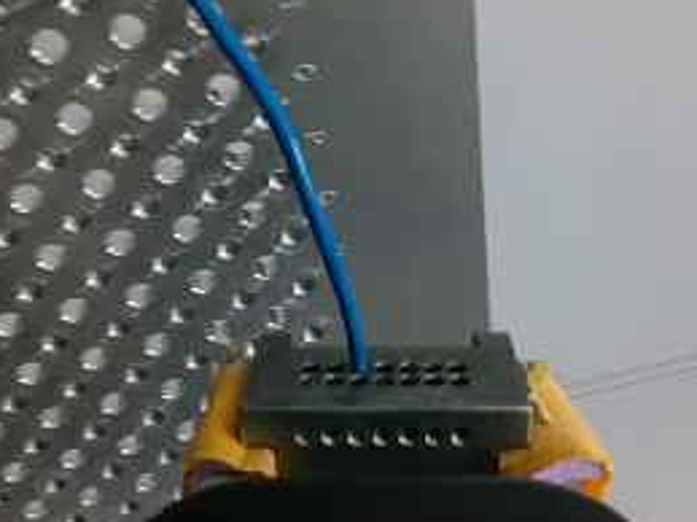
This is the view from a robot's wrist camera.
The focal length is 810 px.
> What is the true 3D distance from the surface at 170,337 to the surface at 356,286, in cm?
6.3 cm.
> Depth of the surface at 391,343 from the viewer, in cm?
28.2 cm.
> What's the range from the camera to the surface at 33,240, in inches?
9.4 in.
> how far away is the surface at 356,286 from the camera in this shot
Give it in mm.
266 mm.
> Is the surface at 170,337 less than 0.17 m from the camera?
Nope.
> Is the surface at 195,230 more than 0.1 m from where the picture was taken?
Yep.
